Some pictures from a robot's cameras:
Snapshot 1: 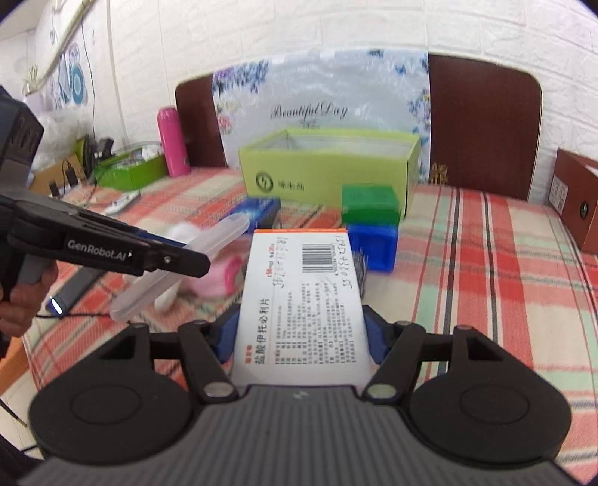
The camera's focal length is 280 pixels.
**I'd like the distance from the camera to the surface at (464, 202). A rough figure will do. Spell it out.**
Thirty-nine centimetres.

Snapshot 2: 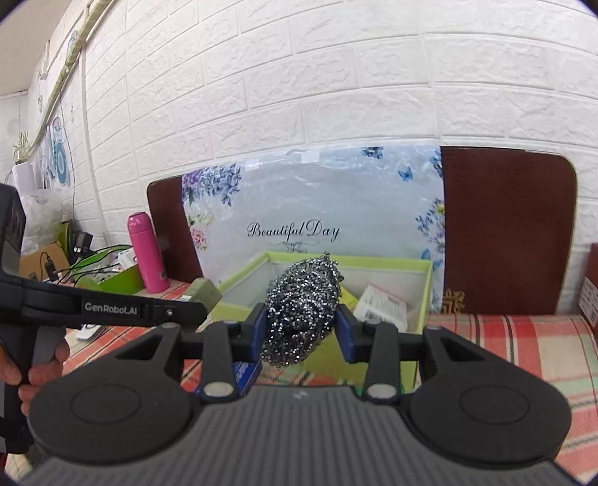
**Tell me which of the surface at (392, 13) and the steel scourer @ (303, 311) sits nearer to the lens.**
The steel scourer @ (303, 311).

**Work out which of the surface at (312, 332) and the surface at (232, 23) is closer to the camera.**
The surface at (312, 332).

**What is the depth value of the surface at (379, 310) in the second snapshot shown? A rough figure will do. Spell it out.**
Thirty-one centimetres.

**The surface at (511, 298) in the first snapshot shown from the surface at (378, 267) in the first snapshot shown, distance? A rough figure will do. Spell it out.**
Sixteen centimetres.

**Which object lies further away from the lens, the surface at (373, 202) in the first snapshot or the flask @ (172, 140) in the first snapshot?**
The flask @ (172, 140) in the first snapshot.

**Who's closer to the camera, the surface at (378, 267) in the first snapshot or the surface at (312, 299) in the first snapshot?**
The surface at (312, 299) in the first snapshot.

